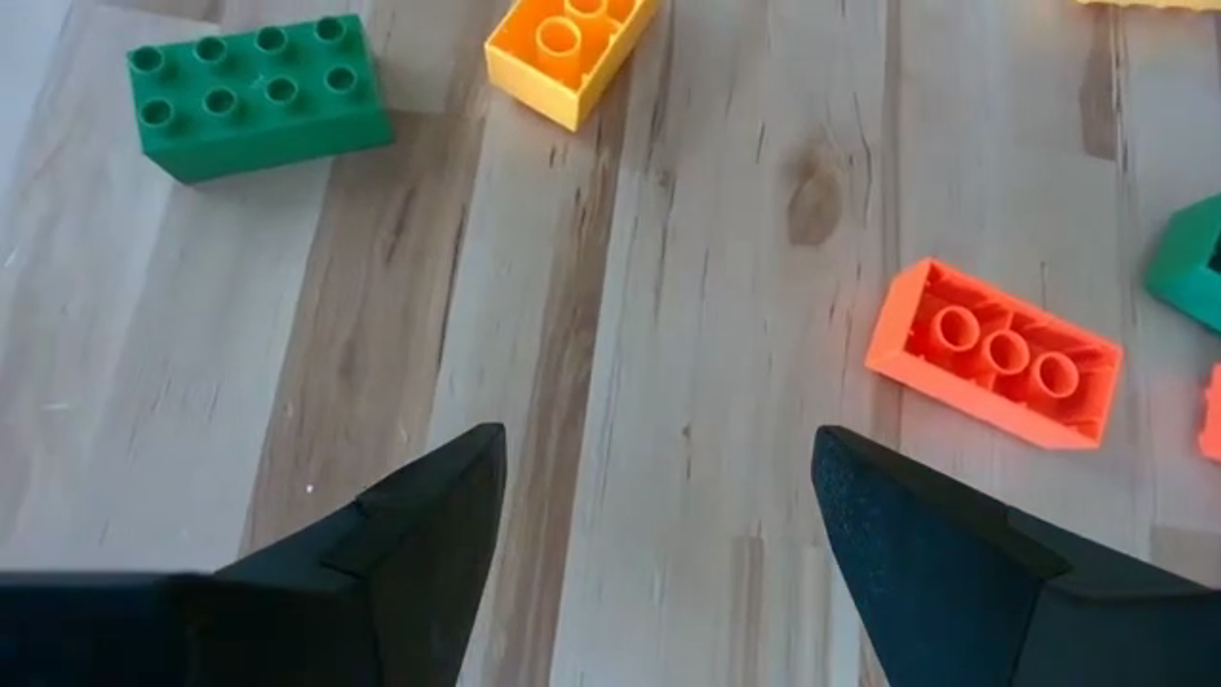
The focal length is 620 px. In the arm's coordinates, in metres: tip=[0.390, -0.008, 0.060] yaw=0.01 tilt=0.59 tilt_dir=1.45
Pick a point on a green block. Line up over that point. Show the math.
Green block: at (258, 96)
Spot straight below the gripper: (628, 472)
Offset right in the image ≈ -0.106 m
Offset up in the image ≈ 0.100 m
Image right, in the arm's axes = (cos(yaw), sin(yaw)) = (cos(0.01), sin(0.01)) = (1.000, 0.010)
Image up, in the arm's axes = (-sin(yaw), cos(yaw)) = (-0.010, 1.000)
Move = offset right × image right + offset up × image up = -0.106 × (1.000, 0.010) + 0.100 × (-0.010, 1.000) = (-0.107, 0.099) m
Goal = tip + move = (0.390, -0.008) + (-0.107, 0.099) = (0.283, 0.091) m
Distance to move = √((-0.107)² + 0.099²) = 0.146 m
Lined up to begin with (within 0.02 m)? 0.146 ≥ 0.02, so no
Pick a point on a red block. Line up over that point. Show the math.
Red block: at (993, 353)
Spot straight below the gripper: (628, 472)
Offset right in the image ≈ 0.106 m
Offset up in the image ≈ 0.034 m
Image right, in the arm's axes = (cos(yaw), sin(yaw)) = (cos(0.01), sin(0.01)) = (1.000, 0.010)
Image up, in the arm's axes = (-sin(yaw), cos(yaw)) = (-0.010, 1.000)
Move = offset right × image right + offset up × image up = 0.106 × (1.000, 0.010) + 0.034 × (-0.010, 1.000) = (0.106, 0.035) m
Goal = tip + move = (0.390, -0.008) + (0.106, 0.035) = (0.496, 0.027) m
Distance to move = √(0.106² + 0.035²) = 0.112 m
Lined up to begin with (within 0.02 m)? 0.112 ≥ 0.02, so no
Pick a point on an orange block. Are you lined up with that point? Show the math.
Orange block: at (569, 41)
Spot straight below the gripper: (628, 472)
Offset right in the image ≈ -0.020 m
Offset up in the image ≈ 0.124 m
Image right, in the arm's axes = (cos(yaw), sin(yaw)) = (cos(0.01), sin(0.01)) = (1.000, 0.010)
Image up, in the arm's axes = (-sin(yaw), cos(yaw)) = (-0.010, 1.000)
Move = offset right × image right + offset up × image up = -0.020 × (1.000, 0.010) + 0.124 × (-0.010, 1.000) = (-0.021, 0.124) m
Goal = tip + move = (0.390, -0.008) + (-0.021, 0.124) = (0.369, 0.116) m
Distance to move = √((-0.021)² + 0.124²) = 0.126 m
Lined up (within 0.02 m)? 0.126 ≥ 0.02, so no
